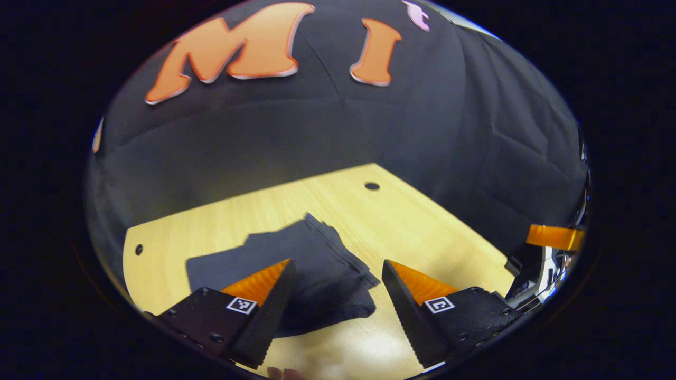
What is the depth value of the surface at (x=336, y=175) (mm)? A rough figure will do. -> 585
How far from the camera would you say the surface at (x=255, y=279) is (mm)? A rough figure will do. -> 97
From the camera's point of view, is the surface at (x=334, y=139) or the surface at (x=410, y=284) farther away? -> surface at (x=334, y=139)
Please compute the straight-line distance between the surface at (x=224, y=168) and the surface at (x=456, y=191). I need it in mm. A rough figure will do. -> 922
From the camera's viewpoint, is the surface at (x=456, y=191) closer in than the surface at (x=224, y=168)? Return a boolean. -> False
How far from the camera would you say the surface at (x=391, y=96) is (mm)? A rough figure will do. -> 460
